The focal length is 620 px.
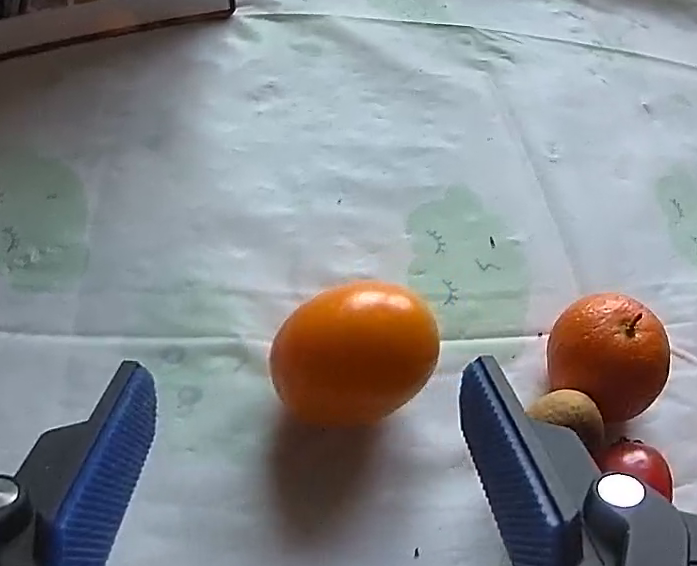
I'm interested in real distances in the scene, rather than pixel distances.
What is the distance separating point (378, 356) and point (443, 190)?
10.3 cm

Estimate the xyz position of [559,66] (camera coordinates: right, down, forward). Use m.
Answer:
(0.116, -0.114, 0.304)

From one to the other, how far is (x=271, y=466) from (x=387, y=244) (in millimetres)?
89

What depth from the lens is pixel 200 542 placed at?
143mm

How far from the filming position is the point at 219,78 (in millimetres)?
254

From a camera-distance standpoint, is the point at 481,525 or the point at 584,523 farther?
the point at 481,525

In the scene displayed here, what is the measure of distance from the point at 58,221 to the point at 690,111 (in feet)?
1.07

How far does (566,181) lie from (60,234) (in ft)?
0.66

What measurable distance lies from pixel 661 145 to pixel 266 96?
0.644 ft

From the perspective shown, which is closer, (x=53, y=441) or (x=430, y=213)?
(x=53, y=441)

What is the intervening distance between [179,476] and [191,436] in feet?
0.04

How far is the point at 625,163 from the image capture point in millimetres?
263

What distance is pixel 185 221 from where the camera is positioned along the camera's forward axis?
0.669 feet

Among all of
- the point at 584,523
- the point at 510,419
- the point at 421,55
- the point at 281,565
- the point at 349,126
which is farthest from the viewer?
the point at 421,55

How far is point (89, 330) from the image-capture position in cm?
17.3

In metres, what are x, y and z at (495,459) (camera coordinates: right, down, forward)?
(0.025, 0.030, 0.100)

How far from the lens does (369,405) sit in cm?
15.2

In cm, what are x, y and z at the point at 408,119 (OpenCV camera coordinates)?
(2.6, -6.9, 25.6)

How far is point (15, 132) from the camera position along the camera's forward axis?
217 mm

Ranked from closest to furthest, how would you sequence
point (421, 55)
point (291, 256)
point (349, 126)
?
point (291, 256)
point (349, 126)
point (421, 55)

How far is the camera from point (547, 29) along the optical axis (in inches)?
12.91

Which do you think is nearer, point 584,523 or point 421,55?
point 584,523

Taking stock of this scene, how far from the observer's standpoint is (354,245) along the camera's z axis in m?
0.21
